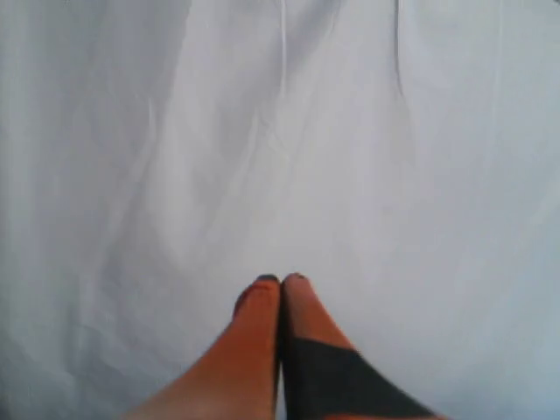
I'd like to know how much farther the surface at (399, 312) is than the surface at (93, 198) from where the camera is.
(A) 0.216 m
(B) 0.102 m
(A) 0.216 m
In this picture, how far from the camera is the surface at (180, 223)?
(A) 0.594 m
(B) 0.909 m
(A) 0.594 m
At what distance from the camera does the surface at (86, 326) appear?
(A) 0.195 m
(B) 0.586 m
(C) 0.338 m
(B) 0.586 m
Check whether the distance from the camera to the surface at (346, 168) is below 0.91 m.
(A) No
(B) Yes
(B) Yes
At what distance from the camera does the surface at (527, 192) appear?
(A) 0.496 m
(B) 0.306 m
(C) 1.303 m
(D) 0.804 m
(D) 0.804 m
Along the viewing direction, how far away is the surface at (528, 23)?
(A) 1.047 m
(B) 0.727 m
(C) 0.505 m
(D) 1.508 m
(B) 0.727 m
